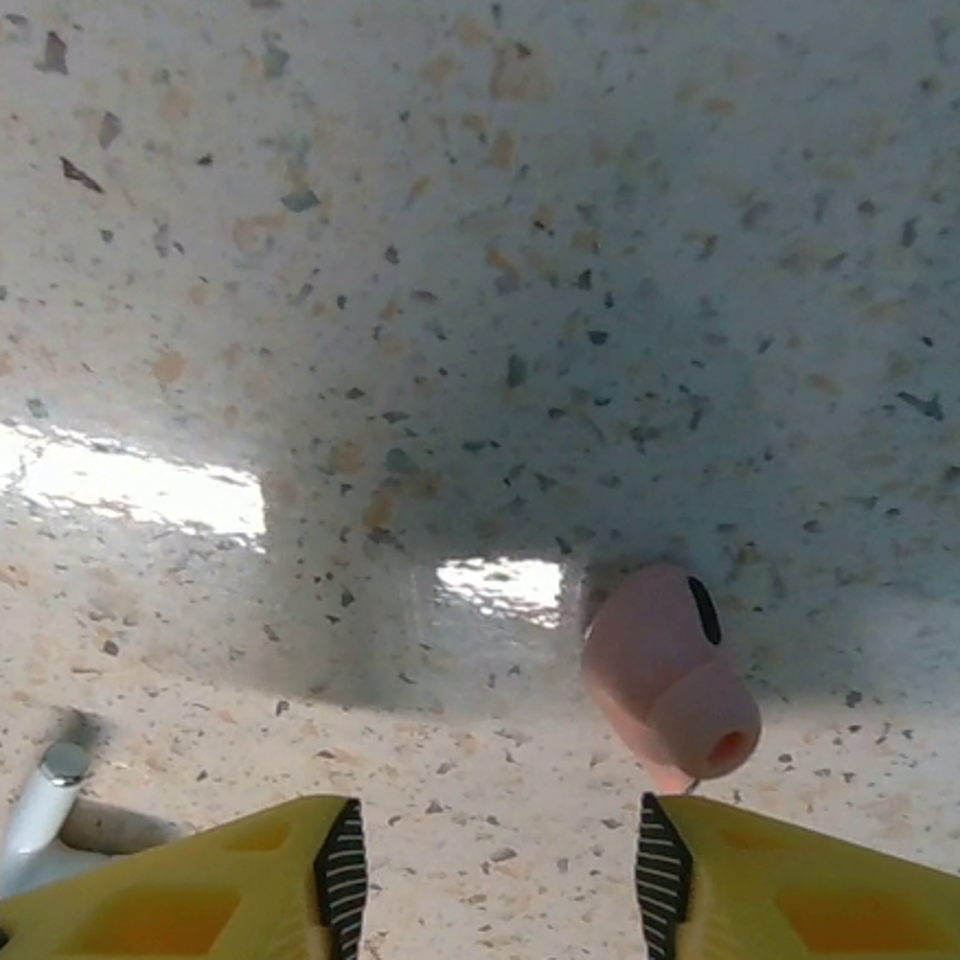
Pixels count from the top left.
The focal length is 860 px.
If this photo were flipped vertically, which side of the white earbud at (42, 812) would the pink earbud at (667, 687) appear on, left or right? right
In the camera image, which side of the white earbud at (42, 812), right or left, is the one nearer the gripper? right
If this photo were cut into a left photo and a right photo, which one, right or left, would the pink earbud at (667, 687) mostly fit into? right
